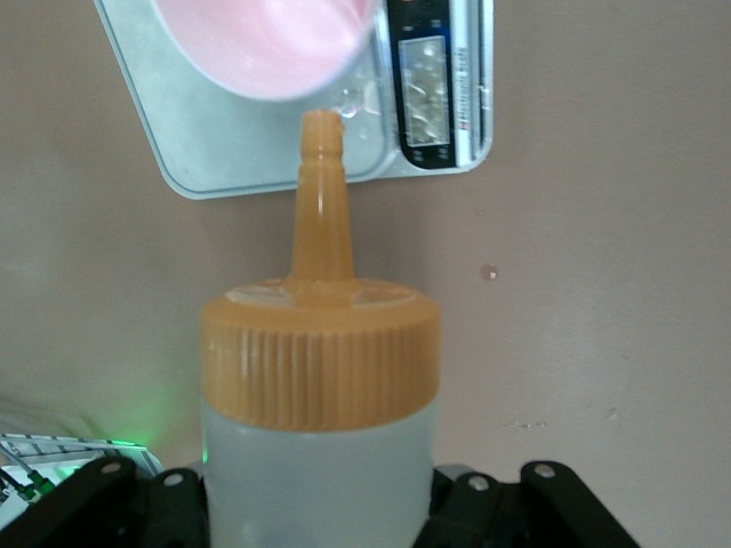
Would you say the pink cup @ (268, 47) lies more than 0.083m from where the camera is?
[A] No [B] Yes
B
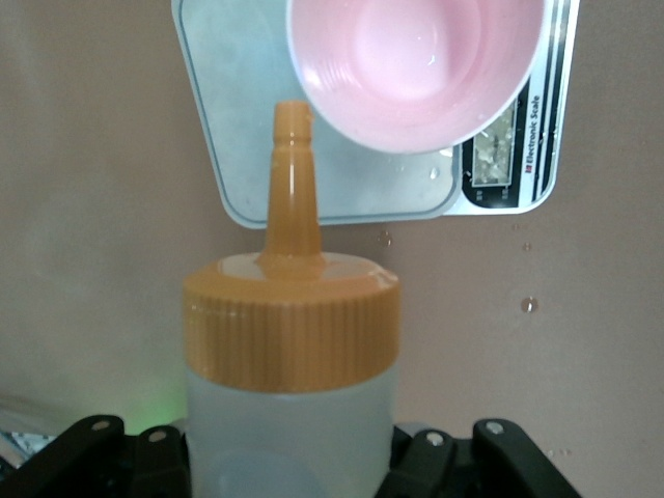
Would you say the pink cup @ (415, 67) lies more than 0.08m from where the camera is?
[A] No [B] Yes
B
